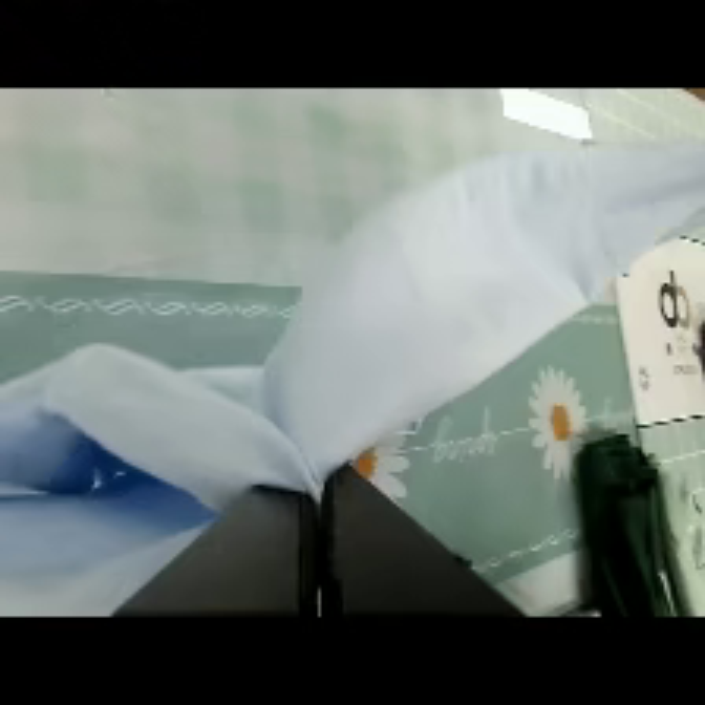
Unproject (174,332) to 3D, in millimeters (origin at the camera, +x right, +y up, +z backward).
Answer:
(-100, 21, -493)

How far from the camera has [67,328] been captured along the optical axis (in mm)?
442

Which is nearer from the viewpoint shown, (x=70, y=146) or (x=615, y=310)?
(x=70, y=146)

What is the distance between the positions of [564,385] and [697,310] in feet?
1.438

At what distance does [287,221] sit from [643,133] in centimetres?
75.9

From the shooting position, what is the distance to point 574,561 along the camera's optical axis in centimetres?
79.0

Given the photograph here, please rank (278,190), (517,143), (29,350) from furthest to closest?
(517,143) → (278,190) → (29,350)

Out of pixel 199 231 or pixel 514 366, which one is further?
pixel 514 366

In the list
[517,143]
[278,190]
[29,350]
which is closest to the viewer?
[29,350]

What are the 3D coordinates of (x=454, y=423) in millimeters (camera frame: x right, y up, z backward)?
(114, -53, -685)

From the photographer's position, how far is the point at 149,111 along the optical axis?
20.09 inches

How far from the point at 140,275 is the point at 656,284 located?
81.5cm

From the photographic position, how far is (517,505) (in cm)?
73.3

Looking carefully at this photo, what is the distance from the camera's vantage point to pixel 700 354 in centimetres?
112.1

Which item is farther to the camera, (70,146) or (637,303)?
(637,303)

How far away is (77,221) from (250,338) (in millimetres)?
141

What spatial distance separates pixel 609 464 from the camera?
807 mm

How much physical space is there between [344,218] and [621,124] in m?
0.626

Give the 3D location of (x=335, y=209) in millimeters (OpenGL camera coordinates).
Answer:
(6, 128, -623)

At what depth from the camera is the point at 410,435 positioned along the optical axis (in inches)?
25.19

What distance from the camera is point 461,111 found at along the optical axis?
0.780 meters

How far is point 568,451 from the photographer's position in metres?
0.817

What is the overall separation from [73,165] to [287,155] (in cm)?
18.5
